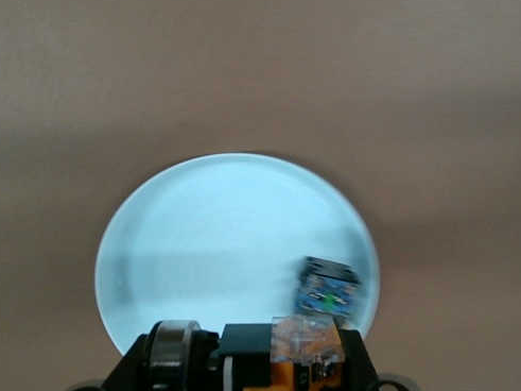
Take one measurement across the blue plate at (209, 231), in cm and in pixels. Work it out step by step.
Actual size: about 17.4 cm
Edges: (97, 259), (372, 240)
Size in the image = sqrt((372 - 97)^2 + (259 - 240)^2) = 276 px
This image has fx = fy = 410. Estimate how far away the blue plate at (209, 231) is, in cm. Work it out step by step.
Distance = focal length * actual size / size in the image = 410 * 17.4 / 276 = 25.8 cm
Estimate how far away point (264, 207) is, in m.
0.272
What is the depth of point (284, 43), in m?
0.249
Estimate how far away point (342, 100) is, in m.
0.259
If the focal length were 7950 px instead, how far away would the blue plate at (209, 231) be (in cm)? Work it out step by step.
Distance = focal length * actual size / size in the image = 7950 * 17.4 / 276 = 501.2 cm
